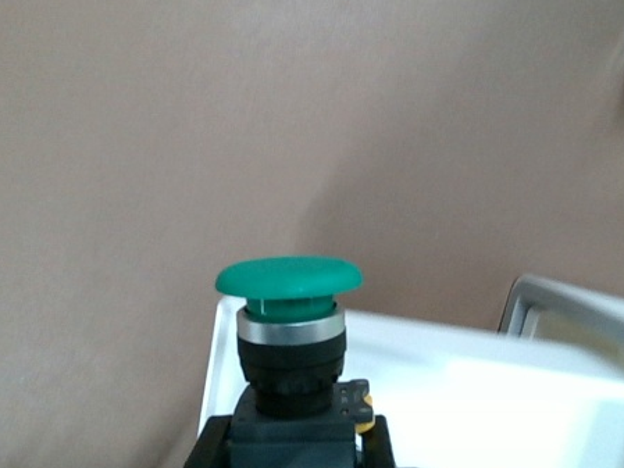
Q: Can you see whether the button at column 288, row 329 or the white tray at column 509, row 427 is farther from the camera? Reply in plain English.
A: As for the button at column 288, row 329 and the white tray at column 509, row 427, the farther away is the white tray.
